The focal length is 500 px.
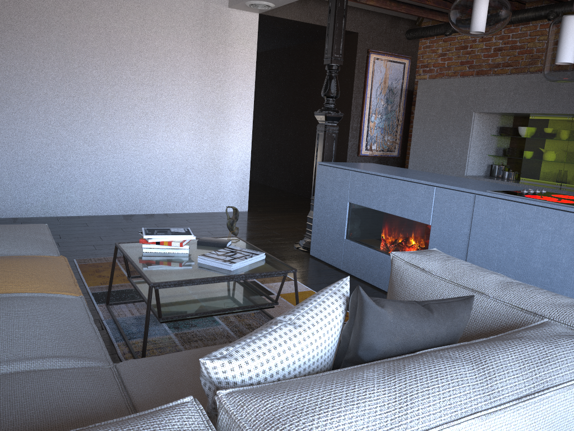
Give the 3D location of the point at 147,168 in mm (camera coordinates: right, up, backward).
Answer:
(-1592, 578, -5683)

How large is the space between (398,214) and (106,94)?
11.6 ft

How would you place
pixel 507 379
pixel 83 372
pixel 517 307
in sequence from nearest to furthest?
pixel 507 379
pixel 83 372
pixel 517 307

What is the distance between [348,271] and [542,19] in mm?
3963

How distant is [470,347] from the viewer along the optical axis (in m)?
1.17

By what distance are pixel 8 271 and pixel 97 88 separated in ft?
11.6

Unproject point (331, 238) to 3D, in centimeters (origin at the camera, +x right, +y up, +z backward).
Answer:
(37, -17, -413)

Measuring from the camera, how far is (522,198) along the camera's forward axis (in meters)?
2.61

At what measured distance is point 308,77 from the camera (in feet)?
25.7

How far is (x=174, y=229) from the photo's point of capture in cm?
285

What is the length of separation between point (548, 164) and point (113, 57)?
4.73m

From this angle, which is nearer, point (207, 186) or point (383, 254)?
point (383, 254)

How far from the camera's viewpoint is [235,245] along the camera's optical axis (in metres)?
2.97

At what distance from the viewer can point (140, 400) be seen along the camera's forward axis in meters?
1.36

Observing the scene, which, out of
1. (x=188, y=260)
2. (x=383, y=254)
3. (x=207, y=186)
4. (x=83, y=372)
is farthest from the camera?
(x=207, y=186)

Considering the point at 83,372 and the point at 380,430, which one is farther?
the point at 83,372

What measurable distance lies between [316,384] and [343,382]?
5 cm

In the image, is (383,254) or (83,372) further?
(383,254)

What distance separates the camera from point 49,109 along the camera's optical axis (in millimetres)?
5070

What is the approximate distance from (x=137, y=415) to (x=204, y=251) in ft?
6.45

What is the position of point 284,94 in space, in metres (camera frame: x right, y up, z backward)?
(-0.04, 2.12, -8.51)

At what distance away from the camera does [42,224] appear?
3380 mm

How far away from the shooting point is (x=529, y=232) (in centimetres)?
257
